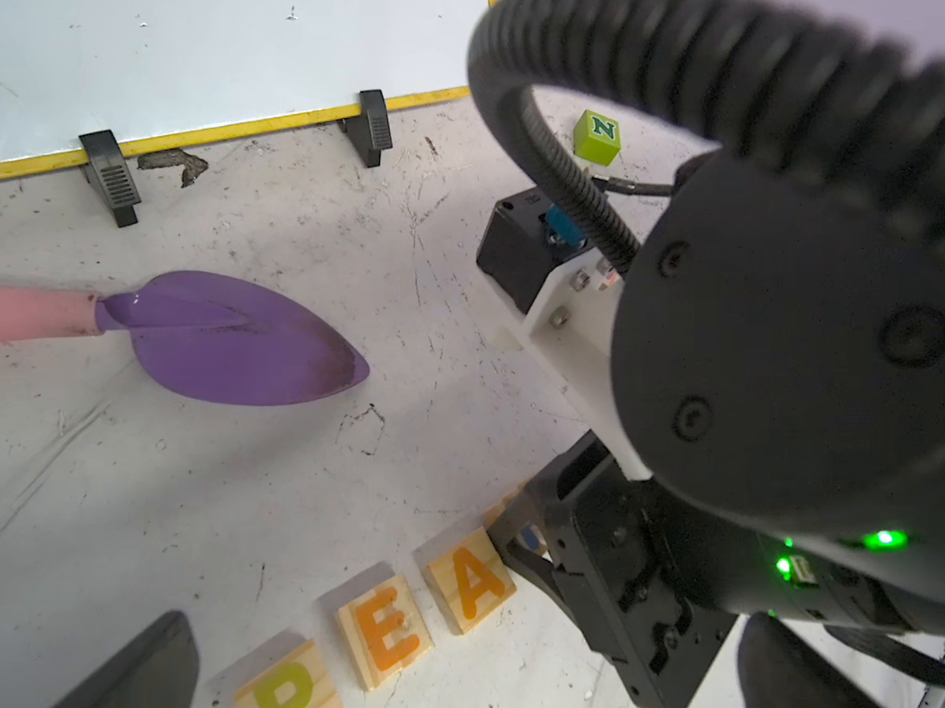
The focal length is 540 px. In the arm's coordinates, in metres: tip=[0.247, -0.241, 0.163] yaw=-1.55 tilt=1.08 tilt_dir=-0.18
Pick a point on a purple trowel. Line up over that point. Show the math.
Purple trowel: at (234, 339)
Spot straight below the gripper: (346, 683)
Error right in the image ~ -0.067 m
Error up in the image ~ 0.115 m
Image right, in the arm's axes = (cos(yaw), sin(yaw)) = (cos(-1.55), sin(-1.55)) = (0.021, -1.000)
Image up, in the arm's axes = (-sin(yaw), cos(yaw)) = (1.000, 0.021)
Move = error right * image right + error up * image up = -0.067 * (0.021, -1.000) + 0.115 * (1.000, 0.021) = (0.114, 0.069) m
Target = tip + move = (0.247, -0.241) + (0.114, 0.069) = (0.361, -0.172) m
Length of the move = sqrt(0.114**2 + 0.069**2) = 0.133 m
Lined up before moving (within 0.02 m)? 0.133 >= 0.02, so no
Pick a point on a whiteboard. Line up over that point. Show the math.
Whiteboard: at (91, 30)
Spot straight below the gripper: (346, 683)
Error right in the image ~ -0.150 m
Error up in the image ~ 0.228 m
Image right, in the arm's axes = (cos(yaw), sin(yaw)) = (cos(-1.55), sin(-1.55)) = (0.021, -1.000)
Image up, in the arm's axes = (-sin(yaw), cos(yaw)) = (1.000, 0.021)
Move = error right * image right + error up * image up = -0.150 * (0.021, -1.000) + 0.228 * (1.000, 0.021) = (0.225, 0.155) m
Target = tip + move = (0.247, -0.241) + (0.225, 0.155) = (0.472, -0.086) m
Length of the move = sqrt(0.225**2 + 0.155**2) = 0.273 m
Lined up before moving (within 0.02 m)? 0.273 >= 0.02, so no
